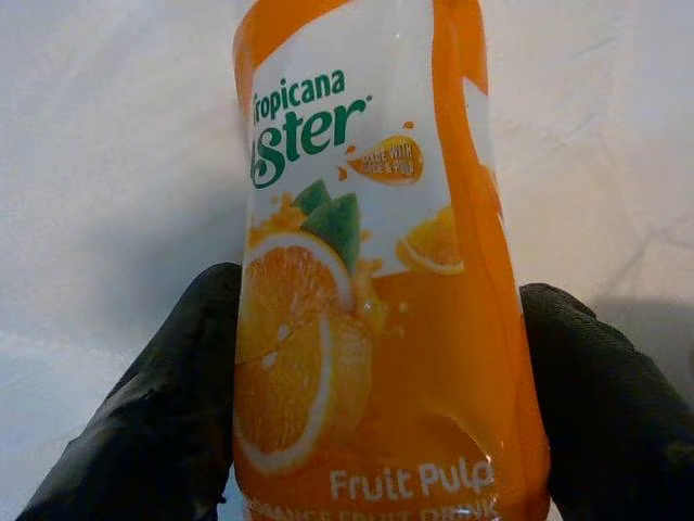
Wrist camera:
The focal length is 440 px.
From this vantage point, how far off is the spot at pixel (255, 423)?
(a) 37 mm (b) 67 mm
b
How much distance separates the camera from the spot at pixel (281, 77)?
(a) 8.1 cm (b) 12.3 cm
a
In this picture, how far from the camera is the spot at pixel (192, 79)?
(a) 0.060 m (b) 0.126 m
b
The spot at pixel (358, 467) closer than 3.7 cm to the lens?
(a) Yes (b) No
b
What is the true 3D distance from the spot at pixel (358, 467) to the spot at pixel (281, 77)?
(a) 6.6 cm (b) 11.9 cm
a
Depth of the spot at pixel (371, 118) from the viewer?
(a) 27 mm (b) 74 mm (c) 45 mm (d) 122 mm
b
